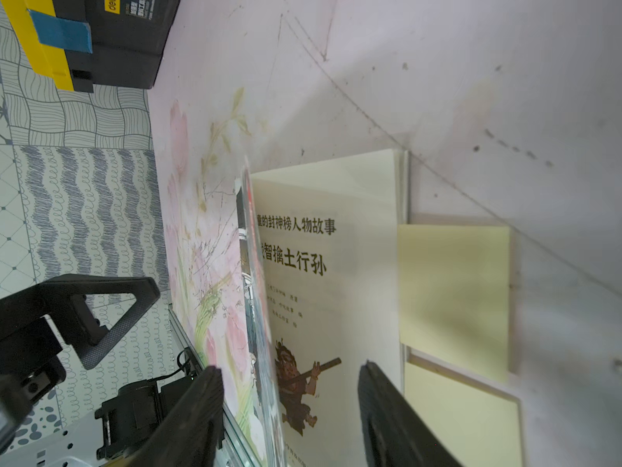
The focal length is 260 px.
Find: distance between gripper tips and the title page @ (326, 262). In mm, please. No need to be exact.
~80 mm

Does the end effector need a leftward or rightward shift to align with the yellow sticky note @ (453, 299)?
right

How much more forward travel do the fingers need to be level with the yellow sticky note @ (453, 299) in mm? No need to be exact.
~19 mm

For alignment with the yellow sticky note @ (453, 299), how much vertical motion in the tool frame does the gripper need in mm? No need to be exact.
up by 18 mm

